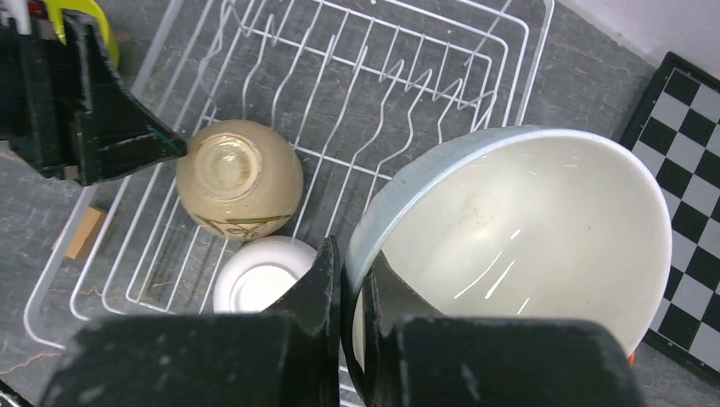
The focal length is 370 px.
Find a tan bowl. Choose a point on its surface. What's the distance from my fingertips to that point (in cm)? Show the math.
Where the fingertips would meet: pixel (354, 246), depth ≈ 15.0 cm
Tan bowl: pixel (239, 169), depth ≈ 30.2 cm
Forward = object depth - fingertip depth = 30.2 - 15.0 = 15.2 cm
Right of the fingertips ≈ -9.7 cm
Down from the fingertips ≈ -4.6 cm
Distance = √(forward² + right² + down²) = √(15.2² + (-9.7)² + (-4.6)²) = 18.6 cm
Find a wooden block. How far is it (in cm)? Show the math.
Location: (93, 218)
Opposite edges: (74, 259), (98, 209)
Size in the image = √((98 - 74)² + (259 - 209)²) = 55 px
True size ≈ 5.2 cm
Distance = focal length × true size / size in the image = 370 × 5.2 / 55 = 35.0 cm
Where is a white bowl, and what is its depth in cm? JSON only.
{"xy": [268, 264], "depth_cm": 30.6}
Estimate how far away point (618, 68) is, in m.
0.444
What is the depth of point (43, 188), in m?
0.377
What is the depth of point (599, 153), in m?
0.116
